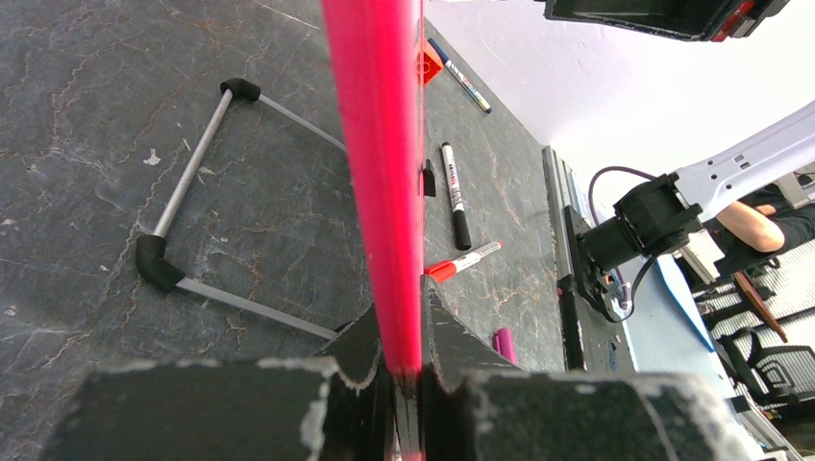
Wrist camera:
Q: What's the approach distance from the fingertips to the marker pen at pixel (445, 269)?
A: Around 10.1 centimeters to go.
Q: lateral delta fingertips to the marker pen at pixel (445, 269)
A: Roughly 2.6 centimeters right for the marker pen at pixel (445, 269).
